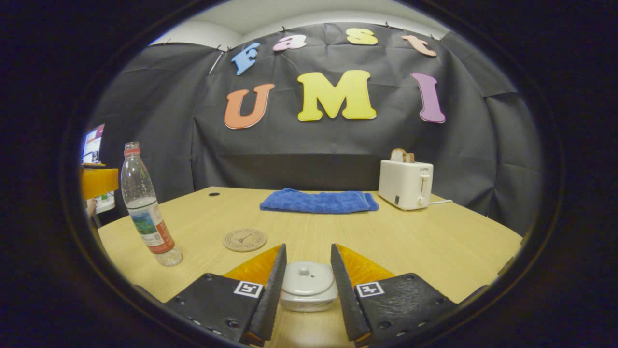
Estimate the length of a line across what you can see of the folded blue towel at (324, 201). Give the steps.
Actual size ≈ 37.5 cm
Opposite edges: (265, 199), (377, 204)
Size in pixels = sqrt((377 - 265)^2 + (204 - 199)^2) = 112 px
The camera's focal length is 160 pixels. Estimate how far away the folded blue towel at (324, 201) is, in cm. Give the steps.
Depth = focal length * actual size / size in pixels = 160 * 37.5 / 112 = 53.6 cm
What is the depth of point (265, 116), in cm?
73.7
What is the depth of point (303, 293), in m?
0.090
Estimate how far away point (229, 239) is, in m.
0.286
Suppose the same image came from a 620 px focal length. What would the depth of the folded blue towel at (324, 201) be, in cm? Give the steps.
Depth = focal length * actual size / size in pixels = 620 * 37.5 / 112 = 207.6 cm
